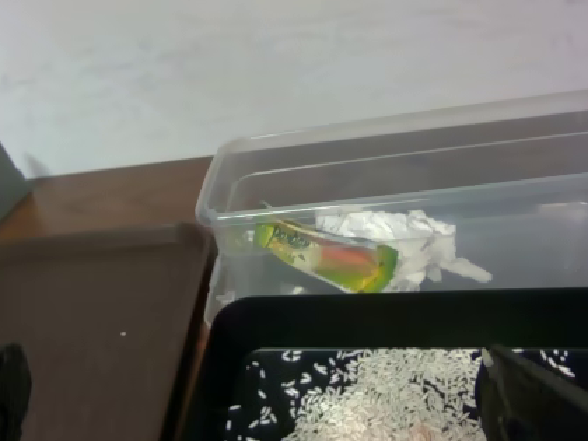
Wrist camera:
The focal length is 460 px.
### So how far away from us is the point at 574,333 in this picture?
0.289 metres.

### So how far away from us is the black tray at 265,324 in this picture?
0.311 metres.

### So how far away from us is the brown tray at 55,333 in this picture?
0.351 metres.

